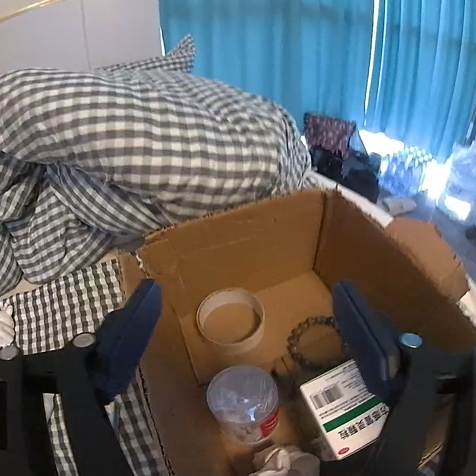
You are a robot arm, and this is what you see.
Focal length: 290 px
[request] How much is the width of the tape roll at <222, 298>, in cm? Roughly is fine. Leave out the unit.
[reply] 9
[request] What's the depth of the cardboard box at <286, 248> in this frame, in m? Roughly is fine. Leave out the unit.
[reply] 0.36
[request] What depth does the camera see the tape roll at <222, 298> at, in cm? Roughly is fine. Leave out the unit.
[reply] 36
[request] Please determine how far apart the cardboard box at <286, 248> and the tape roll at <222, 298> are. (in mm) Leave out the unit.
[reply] 105
